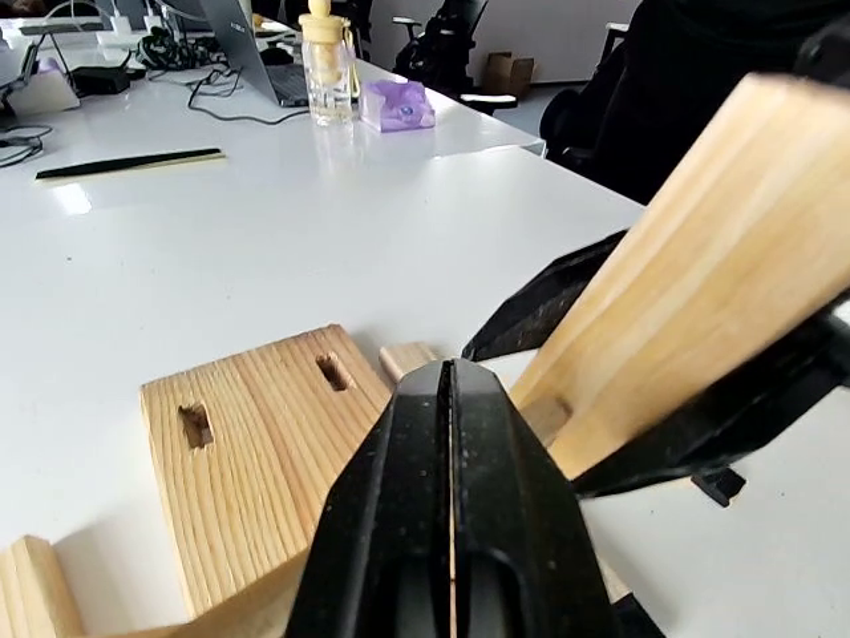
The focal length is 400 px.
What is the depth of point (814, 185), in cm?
7.1
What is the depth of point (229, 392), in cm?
25.5
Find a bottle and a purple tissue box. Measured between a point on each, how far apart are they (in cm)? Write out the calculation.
Bottle: at (328, 56), depth ≈ 67.3 cm
Purple tissue box: at (391, 105), depth ≈ 71.7 cm
Offset across the image ≈ 11.3 cm
Depth offset = 71.7 − 67.3 = 4.4 cm
Total distance = √(offset across the image² + depth offset²) = √(11.3² + 4.4²) = 12.1 cm
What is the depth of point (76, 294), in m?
0.347
